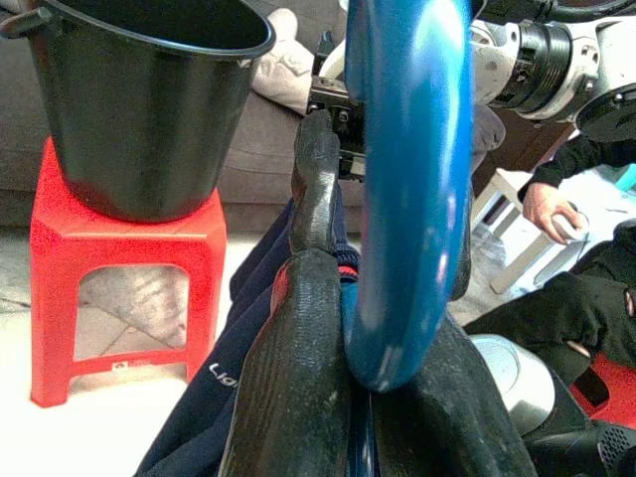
What is the true 3D distance from the surface at <148, 393> to the surface at <505, 88>? (in cm) Reply in plain English. Straight-line distance, the surface at <148, 393> to the surface at <505, 88>: 83.1 centimetres.
So how far is the surface at <90, 176> from the surface at <153, 143>? (in cm) Reply in plain English. Between the surface at <90, 176> and the surface at <153, 143>, the distance is 10.3 centimetres.
The surface at <148, 393> is how far from the camera? (in cm) Reply in plain English. The surface at <148, 393> sits 81.1 centimetres from the camera.
what's the gap in depth from the surface at <505, 88> to the surface at <79, 169>
(in cm) Reply in plain English. Measured from the camera, the surface at <79, 169> sits behind the surface at <505, 88> by 26.7 centimetres.
What's nearer the camera in this picture, the surface at <19, 430> or the surface at <90, 176>? Reply in plain English. Of the surface at <19, 430> and the surface at <90, 176>, the shallower in depth is the surface at <90, 176>.
dist the surface at <79, 169> to the surface at <112, 150>? (in cm) Reply in plain English. The vector from the surface at <79, 169> to the surface at <112, 150> has a length of 6.5 centimetres.
Could you estimate how far the surface at <153, 143> is from the camera? (in cm) Reply in plain English. Looking through the camera, the surface at <153, 143> is about 50.9 centimetres away.
